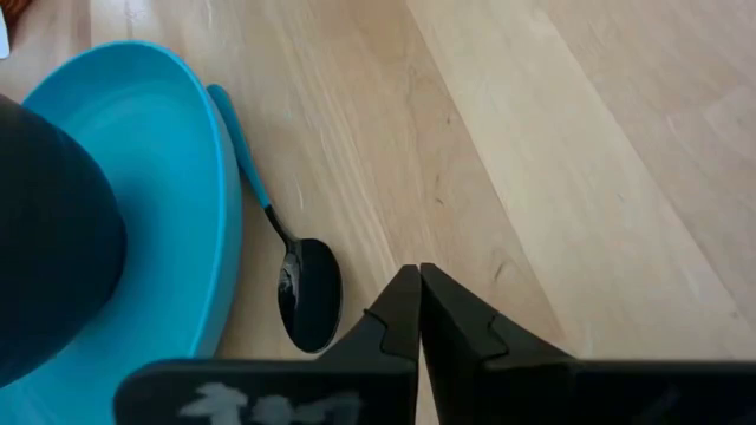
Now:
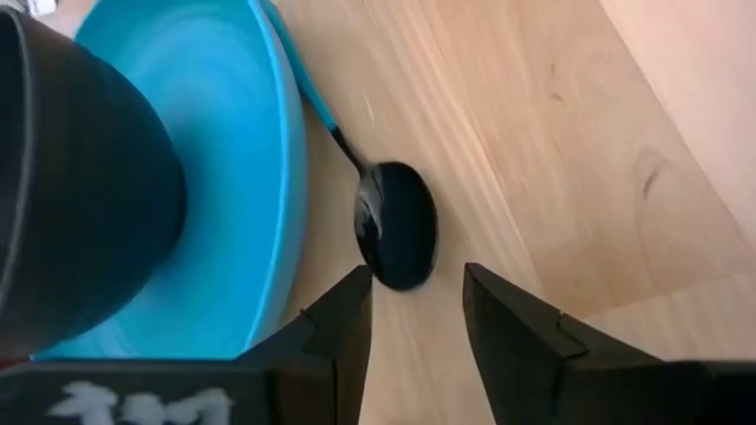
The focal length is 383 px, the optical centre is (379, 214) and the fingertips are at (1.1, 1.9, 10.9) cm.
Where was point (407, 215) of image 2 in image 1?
[320, 287]
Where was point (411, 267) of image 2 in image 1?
[319, 333]
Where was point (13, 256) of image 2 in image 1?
out of view
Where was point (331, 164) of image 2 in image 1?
[262, 237]
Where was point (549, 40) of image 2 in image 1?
[436, 159]
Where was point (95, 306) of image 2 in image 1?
[20, 357]
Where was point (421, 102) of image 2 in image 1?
[340, 193]
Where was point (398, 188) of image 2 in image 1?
[315, 263]
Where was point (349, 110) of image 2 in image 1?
[282, 192]
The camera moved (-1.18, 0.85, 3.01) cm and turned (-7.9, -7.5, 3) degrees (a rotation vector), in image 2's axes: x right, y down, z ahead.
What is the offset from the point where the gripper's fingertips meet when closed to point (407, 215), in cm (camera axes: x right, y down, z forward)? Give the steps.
Same point in image 1: (320, 287)
Lens distortion: small
With the camera's turn undone = (320, 287) rotated by (7.9, 7.5, -3) degrees = (374, 234)
Disparity in x = 374 - 407 = -33 px
Pixels from centre = 374 - 379 = -5 px
Depth = (focal length * move right - pixels from centre * move ahead) / disparity = (383 * (-1.18) - (-5) * 3.01) / (-33) = (-451.94 - (-15.05)) / (-33) = -436.89 / (-33) = 13.2 cm
Right of the camera = (x - centre x) * depth / focal length = (407 - 379) * 13.2 / 383 = 1.0 cm
Down from the camera = (y - centre y) * depth / focal length = (215 - 214) * 13.2 / 383 = 0.0 cm
From the fingertips = (right, down, depth) - fingertips = (1.0, 0.0, 13.2) - (1.1, 1.9, 10.9) = (-0.1, -1.9, 2.3) cm
Would the fingertips close on that exact spot? no
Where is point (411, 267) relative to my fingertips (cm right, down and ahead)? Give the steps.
Same point in image 1: (319, 333)
Lens distortion: small
With the camera's turn undone = (319, 333) rotated by (7.9, 7.5, -3) degrees = (375, 278)
Disparity in x = 375 - 411 = -36 px
Pixels from centre = 375 - 379 = -4 px
Depth = (focal length * move right - pixels from centre * move ahead) / disparity = (383 * (-1.18) - (-4) * 3.01) / (-36) = (-451.94 - (-12.04)) / (-36) = -439.9 / (-36) = 12.2 cm
Right of the camera = (x - centre x) * depth / focal length = (411 - 379) * 12.2 / 383 = 1.0 cm
Down from the camera = (y - centre y) * depth / focal length = (267 - 214) * 12.2 / 383 = 1.7 cm
From the fingertips = (right, down, depth) - fingertips = (1.0, 1.7, 12.2) - (1.1, 1.9, 10.9) = (-0.1, -0.2, 1.3) cm
Would the fingertips close on that exact spot? maybe
